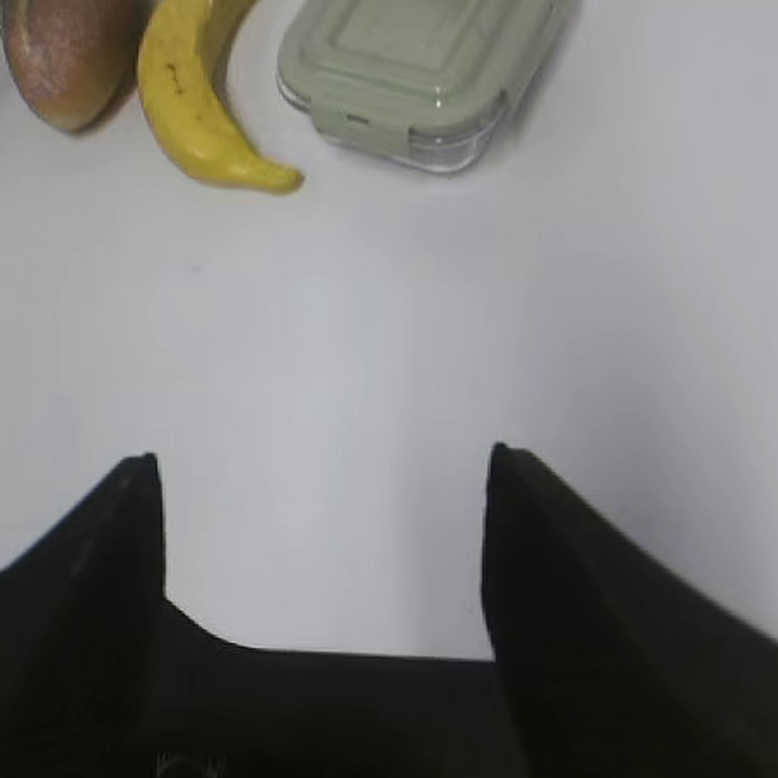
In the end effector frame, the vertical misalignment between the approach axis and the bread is 47 millimetres up.
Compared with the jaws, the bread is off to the left.
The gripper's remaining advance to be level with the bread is 339 millimetres.
